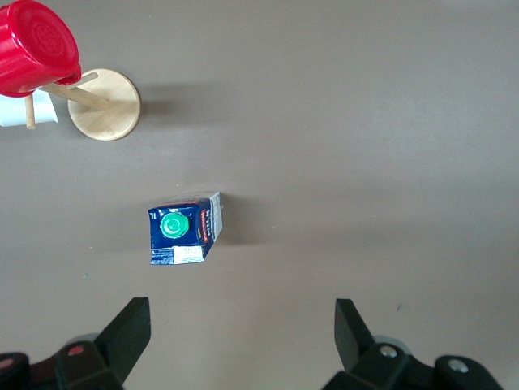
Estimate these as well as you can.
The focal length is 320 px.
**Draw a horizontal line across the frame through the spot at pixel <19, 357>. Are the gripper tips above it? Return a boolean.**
true

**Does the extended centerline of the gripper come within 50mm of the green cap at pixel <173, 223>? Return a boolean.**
false

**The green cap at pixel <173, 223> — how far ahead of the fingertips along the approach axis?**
about 23.6cm

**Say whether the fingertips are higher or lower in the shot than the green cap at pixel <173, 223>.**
lower

